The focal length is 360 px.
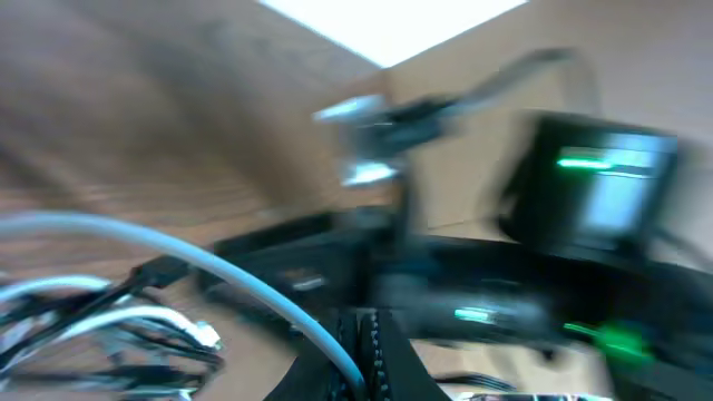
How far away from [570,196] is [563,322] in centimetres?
6.8

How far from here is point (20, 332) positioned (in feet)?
0.725

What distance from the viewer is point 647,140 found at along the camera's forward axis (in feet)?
0.467

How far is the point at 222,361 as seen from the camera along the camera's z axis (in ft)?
1.098

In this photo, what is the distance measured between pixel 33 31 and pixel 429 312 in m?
0.341

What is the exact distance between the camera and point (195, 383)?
30.7 cm

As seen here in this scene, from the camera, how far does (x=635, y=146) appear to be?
0.471 ft

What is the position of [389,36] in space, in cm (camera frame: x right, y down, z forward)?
(6.1, -33.5, 73.5)

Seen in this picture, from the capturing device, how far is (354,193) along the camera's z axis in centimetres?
62.5

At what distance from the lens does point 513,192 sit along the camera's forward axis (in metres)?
0.171

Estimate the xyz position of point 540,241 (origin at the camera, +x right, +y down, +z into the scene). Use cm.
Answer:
(8.2, 1.8, 16.2)

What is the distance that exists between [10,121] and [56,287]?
0.116 meters

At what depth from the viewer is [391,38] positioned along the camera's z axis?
0.743 meters

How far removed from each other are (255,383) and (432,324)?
10.33 inches

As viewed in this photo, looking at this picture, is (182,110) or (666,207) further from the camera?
(182,110)

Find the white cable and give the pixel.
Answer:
(146, 241)

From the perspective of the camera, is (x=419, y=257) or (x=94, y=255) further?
(x=94, y=255)

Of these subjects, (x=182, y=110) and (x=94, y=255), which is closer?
(x=94, y=255)
